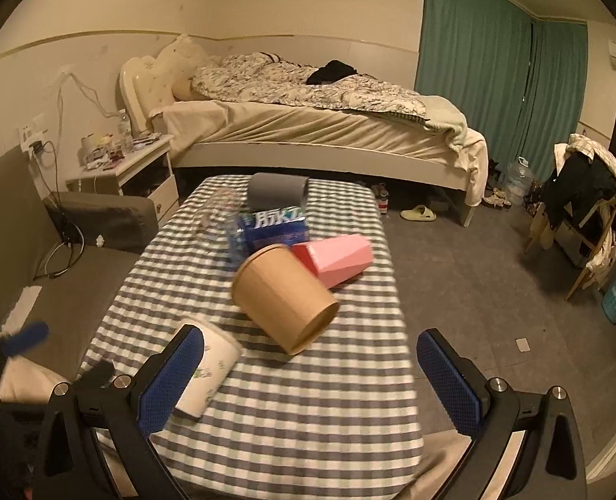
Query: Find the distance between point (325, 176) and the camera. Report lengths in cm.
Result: 136.2 cm
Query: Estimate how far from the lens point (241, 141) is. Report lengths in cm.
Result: 121.2 cm
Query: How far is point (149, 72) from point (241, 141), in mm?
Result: 818 mm
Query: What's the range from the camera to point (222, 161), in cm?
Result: 126.6 cm
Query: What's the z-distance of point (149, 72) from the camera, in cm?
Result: 103.9 cm
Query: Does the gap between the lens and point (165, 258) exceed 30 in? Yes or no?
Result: No
